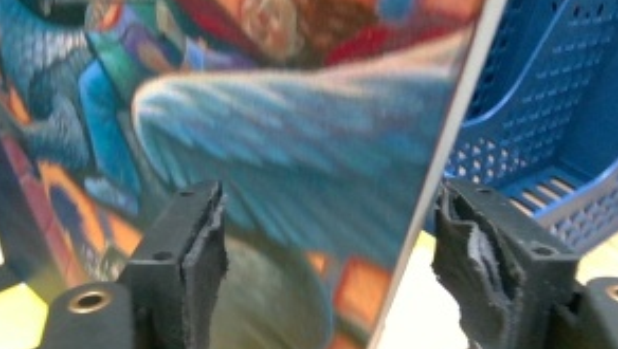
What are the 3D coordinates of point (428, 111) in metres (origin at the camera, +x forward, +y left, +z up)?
(0.068, -0.017, 0.009)

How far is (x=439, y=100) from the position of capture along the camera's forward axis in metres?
0.07

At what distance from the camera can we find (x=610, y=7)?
0.35 metres

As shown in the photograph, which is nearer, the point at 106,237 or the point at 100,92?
the point at 100,92

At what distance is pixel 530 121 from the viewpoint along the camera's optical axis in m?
0.37

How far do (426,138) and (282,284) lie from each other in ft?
0.16

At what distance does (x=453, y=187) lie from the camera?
0.09m

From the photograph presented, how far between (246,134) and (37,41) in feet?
0.29

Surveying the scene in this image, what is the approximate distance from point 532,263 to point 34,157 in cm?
17.6

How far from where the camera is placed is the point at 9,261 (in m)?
0.24

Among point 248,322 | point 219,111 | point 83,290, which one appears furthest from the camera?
point 248,322

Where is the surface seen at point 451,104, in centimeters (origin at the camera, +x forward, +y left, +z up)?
(6.6, -2.0, 1.0)

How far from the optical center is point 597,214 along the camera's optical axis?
309 millimetres

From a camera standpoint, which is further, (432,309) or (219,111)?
(432,309)

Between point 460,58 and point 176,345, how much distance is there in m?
0.06

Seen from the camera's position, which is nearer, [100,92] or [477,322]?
[477,322]

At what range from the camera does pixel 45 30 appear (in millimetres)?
127

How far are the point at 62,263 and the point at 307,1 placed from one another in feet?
0.58

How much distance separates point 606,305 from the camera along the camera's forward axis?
0.06 metres

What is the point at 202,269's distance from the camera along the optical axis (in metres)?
0.07

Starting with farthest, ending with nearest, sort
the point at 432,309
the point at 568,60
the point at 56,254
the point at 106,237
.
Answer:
the point at 568,60 > the point at 432,309 > the point at 56,254 > the point at 106,237

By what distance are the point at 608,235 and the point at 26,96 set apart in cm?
40.7

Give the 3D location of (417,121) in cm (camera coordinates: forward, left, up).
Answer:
(6.9, -1.6, 0.8)
